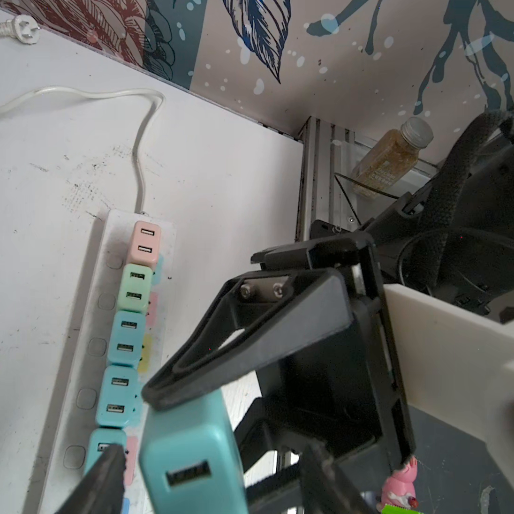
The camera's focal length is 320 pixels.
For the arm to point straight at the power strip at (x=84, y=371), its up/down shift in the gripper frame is 112 mm down.
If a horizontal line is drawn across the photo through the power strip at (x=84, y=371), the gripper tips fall below it.
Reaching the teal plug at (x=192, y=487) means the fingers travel 5 mm left, 0 mm down and 8 mm back.
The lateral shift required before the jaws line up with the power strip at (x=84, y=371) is 113 mm left.
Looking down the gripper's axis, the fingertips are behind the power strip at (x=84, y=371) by 158 mm.
